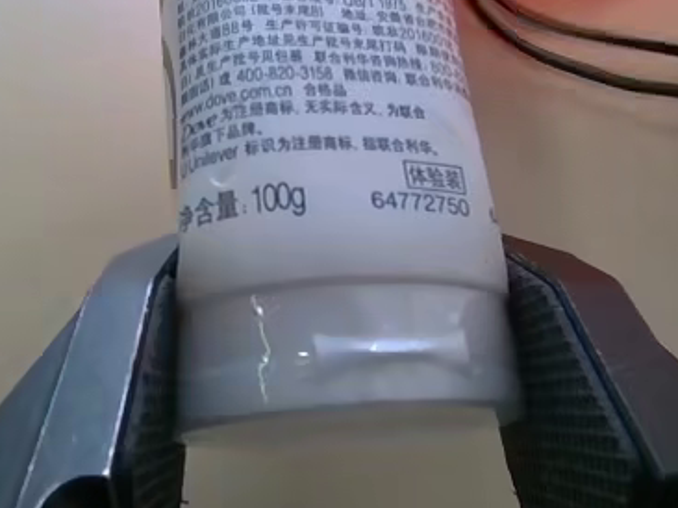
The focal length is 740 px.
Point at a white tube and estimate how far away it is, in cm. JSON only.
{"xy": [343, 271], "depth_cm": 7.0}
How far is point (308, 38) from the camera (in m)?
0.082
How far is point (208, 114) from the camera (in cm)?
8.3
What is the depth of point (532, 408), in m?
0.076
